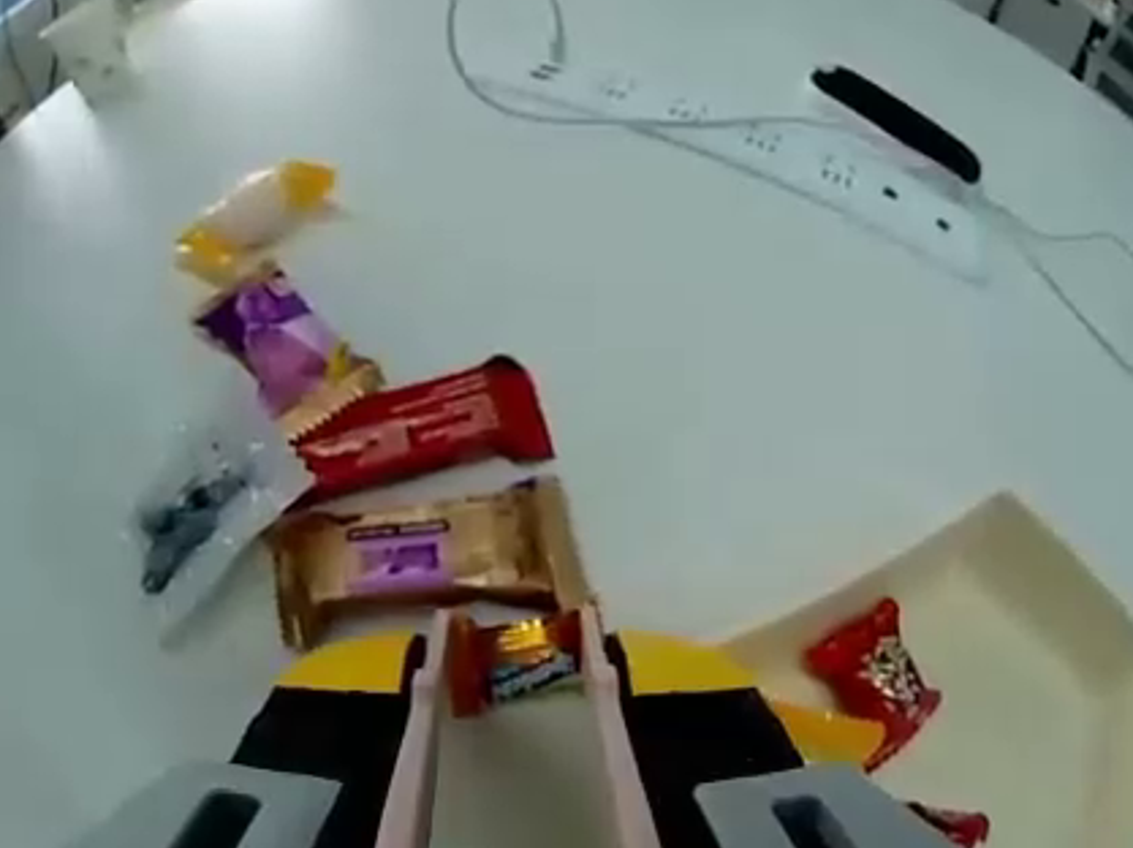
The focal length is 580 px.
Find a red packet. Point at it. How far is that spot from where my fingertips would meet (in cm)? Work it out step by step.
Where the fingertips would meet: at (565, 604), depth: about 12.8 cm
Red packet: at (474, 414), depth: about 17.1 cm
Ahead = object depth - fingertip depth = 17.1 - 12.8 = 4.3 cm
Right of the fingertips: about -2.4 cm
Down from the fingertips: about -4.2 cm
Distance = sqrt(ahead^2 + right^2 + down^2) = sqrt(4.3^2 + (-2.4)^2 + (-4.2)^2) = 6.5 cm
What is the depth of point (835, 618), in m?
0.129
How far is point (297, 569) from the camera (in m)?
0.145
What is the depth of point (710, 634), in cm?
14.3
